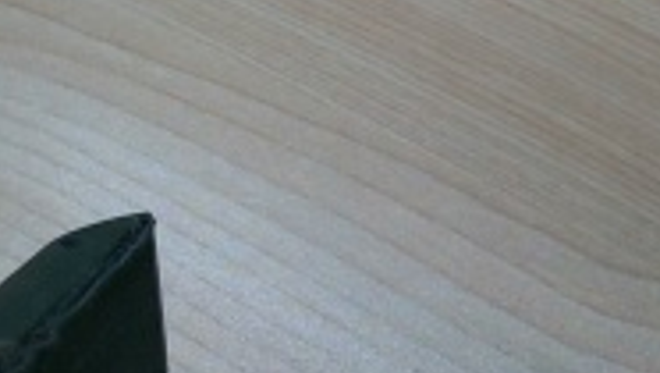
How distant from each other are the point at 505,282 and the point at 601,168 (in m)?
0.034

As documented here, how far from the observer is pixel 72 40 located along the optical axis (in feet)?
0.639

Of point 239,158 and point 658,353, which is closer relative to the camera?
point 658,353

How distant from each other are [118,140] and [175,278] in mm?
38

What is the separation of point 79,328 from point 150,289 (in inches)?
0.69

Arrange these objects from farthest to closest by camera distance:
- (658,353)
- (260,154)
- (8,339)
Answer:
(260,154) > (658,353) > (8,339)

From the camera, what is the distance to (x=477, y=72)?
177 mm

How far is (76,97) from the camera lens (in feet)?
0.608

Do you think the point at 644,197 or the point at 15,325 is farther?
the point at 644,197

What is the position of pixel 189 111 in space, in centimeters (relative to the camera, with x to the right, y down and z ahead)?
(-3.1, -1.7, 18.0)

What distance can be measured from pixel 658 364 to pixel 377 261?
5.7 centimetres

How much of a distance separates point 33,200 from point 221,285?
0.156 feet

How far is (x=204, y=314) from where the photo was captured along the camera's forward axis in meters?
0.154

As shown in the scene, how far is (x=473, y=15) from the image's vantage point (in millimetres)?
186

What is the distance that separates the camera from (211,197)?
16.7 centimetres

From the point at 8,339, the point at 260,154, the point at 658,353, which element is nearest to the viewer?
the point at 8,339

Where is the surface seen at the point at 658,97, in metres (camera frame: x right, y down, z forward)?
(0.074, -0.020, 0.168)

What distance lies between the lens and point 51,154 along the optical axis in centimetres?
17.7

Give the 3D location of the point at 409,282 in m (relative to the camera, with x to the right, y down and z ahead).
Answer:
(0.016, 0.019, 0.152)

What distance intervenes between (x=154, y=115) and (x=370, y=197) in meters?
0.054

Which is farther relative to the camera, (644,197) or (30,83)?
(30,83)

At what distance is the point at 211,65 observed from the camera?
18.6cm

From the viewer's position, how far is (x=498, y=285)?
0.489ft
